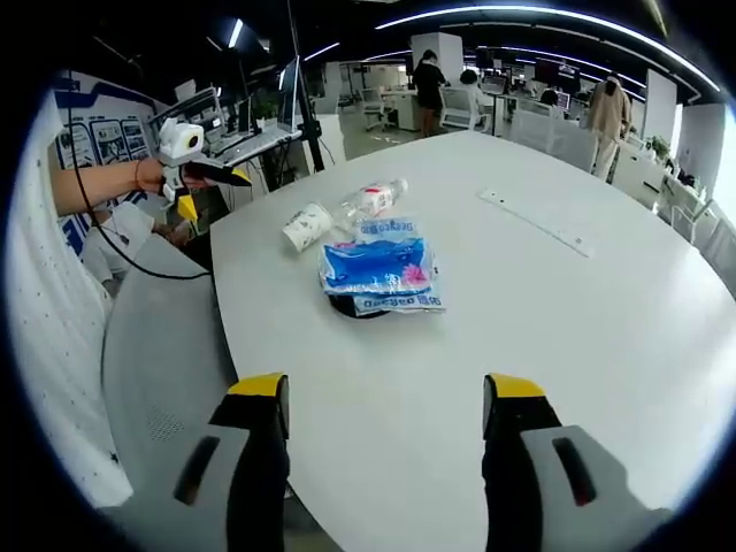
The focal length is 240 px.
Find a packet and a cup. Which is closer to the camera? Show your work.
Packet: pixel (377, 271), depth ≈ 30.2 cm
Cup: pixel (307, 225), depth ≈ 40.2 cm
Compare the depths: 30.2 < 40.2
Answer: packet
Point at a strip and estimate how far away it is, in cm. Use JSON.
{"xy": [536, 222], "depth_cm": 42.6}
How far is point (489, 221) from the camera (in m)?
0.440
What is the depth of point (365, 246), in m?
0.336
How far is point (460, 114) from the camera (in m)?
2.408
